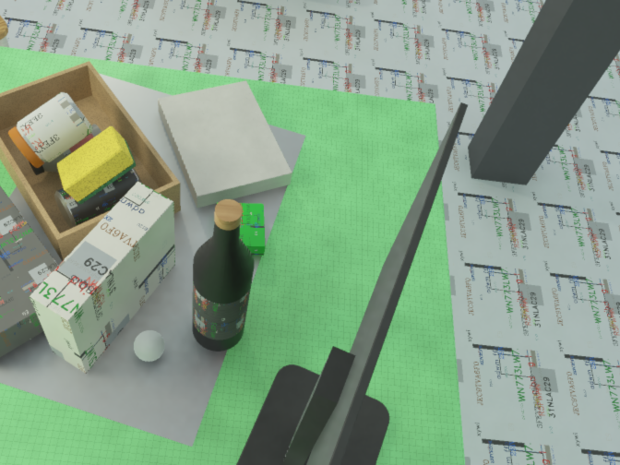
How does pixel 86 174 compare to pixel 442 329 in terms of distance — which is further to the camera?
pixel 442 329

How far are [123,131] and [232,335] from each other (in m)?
0.425

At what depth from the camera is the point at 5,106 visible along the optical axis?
1088mm

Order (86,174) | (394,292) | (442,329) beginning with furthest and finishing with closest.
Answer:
(442,329), (86,174), (394,292)

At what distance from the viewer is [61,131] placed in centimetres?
99.1

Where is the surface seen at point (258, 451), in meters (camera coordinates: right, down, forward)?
(-0.068, 0.289, 0.891)

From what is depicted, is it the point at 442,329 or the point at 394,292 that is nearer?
the point at 394,292

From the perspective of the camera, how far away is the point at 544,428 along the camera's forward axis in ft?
6.557

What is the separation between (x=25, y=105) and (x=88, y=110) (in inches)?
4.13

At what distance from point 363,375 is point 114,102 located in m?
0.749

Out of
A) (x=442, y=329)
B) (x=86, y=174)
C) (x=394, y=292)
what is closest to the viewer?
(x=394, y=292)

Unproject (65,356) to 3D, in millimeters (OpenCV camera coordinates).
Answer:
(-334, 170, 911)

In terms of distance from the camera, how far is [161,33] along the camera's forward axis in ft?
8.725

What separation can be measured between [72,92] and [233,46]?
1605mm

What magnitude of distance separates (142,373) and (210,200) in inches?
11.97

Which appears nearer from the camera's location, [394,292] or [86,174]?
[394,292]

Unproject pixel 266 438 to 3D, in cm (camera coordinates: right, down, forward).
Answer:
(-5.9, 27.5, 90.2)

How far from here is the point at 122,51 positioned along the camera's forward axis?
8.449 feet

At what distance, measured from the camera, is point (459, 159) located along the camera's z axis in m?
2.527

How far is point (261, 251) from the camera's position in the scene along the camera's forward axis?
1056 millimetres

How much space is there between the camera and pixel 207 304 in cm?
85.2

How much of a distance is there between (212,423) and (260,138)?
0.485 m

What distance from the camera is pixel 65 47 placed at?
254.2 centimetres
